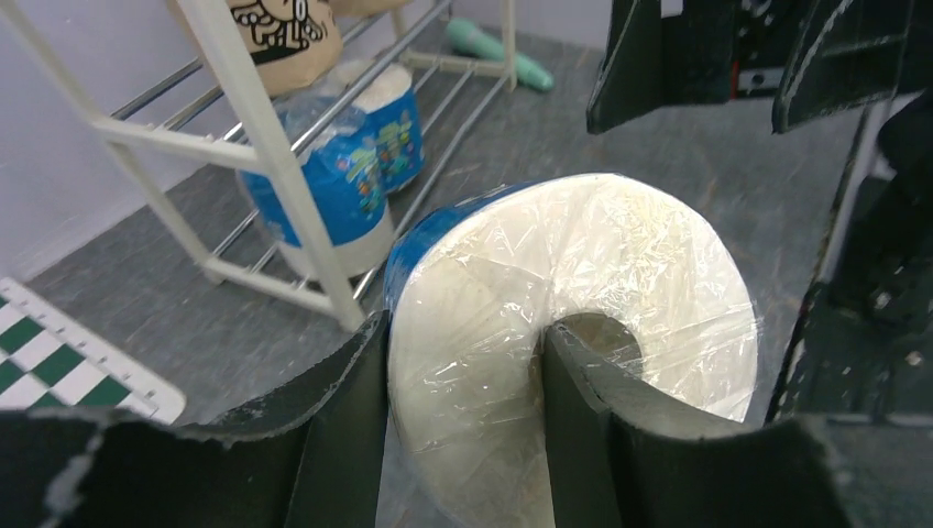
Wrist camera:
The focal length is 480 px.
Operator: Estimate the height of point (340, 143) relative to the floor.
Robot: 15.0 cm
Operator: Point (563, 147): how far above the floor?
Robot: 0.0 cm
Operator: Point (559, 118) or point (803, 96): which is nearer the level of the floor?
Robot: point (559, 118)
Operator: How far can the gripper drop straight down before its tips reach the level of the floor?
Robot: 24.2 cm
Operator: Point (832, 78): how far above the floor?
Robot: 25.9 cm
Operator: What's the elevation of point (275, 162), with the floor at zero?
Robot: 19.4 cm
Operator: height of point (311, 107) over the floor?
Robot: 18.4 cm
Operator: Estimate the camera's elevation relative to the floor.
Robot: 36.6 cm
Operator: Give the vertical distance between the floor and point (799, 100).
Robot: 26.3 cm
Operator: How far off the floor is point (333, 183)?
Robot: 13.7 cm
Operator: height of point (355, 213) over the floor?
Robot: 10.1 cm
